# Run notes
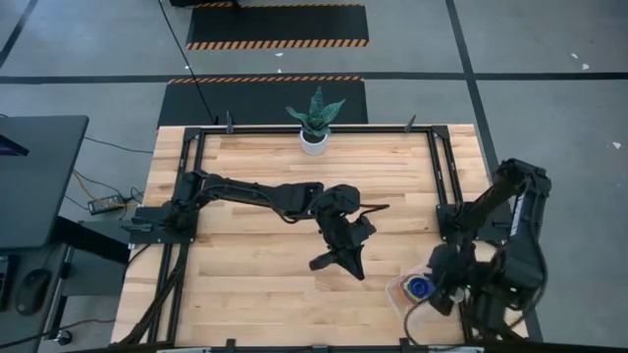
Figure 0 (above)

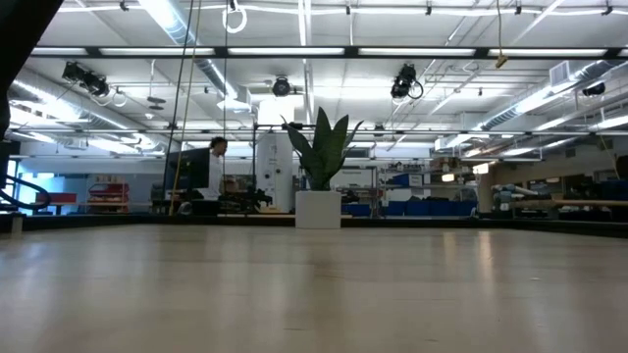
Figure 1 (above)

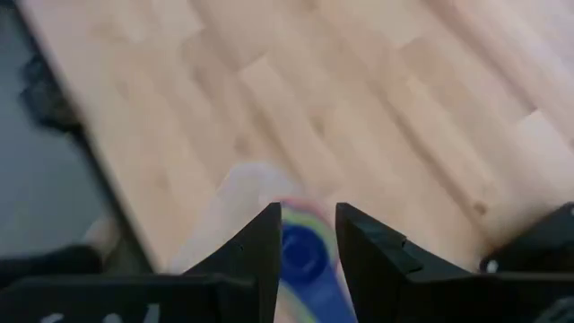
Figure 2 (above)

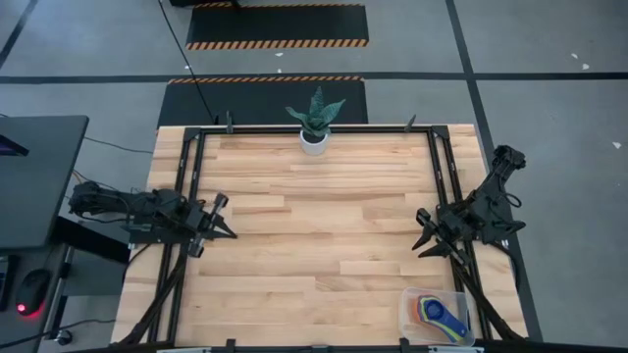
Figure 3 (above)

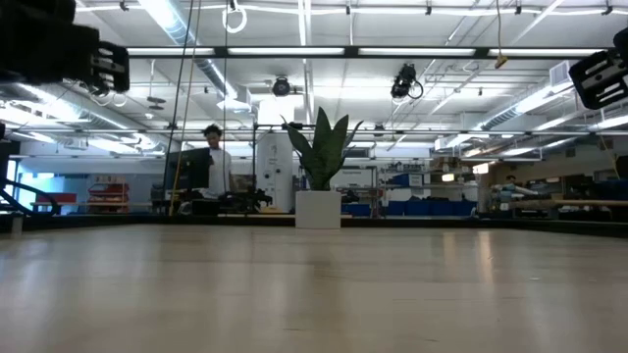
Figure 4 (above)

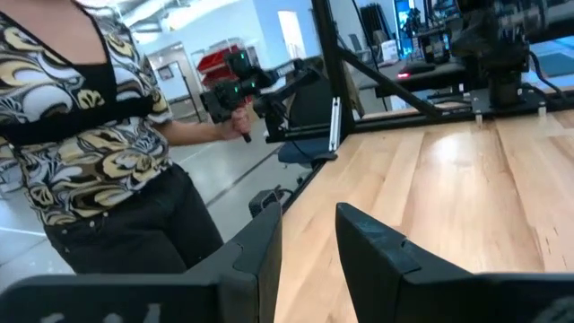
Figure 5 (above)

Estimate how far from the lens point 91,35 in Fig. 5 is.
~56.8 centimeters.
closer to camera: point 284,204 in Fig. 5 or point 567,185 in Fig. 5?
Point 567,185 in Fig. 5.
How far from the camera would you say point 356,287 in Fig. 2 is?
~8.6 centimeters.
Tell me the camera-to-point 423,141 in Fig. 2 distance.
~33.7 centimeters.
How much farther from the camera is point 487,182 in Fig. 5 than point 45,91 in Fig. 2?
9.8 centimeters.
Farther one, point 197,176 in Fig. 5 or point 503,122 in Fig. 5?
Point 197,176 in Fig. 5.
